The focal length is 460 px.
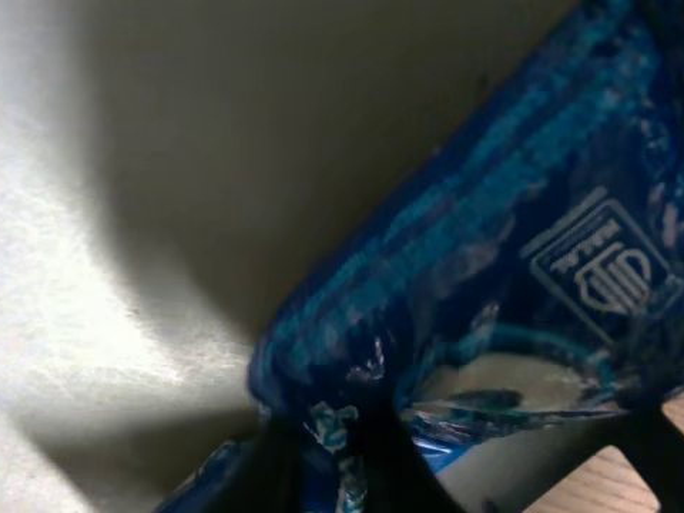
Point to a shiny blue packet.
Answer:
(509, 285)

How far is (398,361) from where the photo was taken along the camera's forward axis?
3.40 inches

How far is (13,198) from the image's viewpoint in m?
0.08

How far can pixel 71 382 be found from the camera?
0.325ft

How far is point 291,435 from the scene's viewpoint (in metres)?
0.08

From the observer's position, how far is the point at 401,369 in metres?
0.09

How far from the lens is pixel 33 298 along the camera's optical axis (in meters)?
0.09

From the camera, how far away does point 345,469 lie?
0.08m

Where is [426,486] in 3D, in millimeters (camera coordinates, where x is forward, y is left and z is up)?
(61, -11, -30)

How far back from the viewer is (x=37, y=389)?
0.10 metres
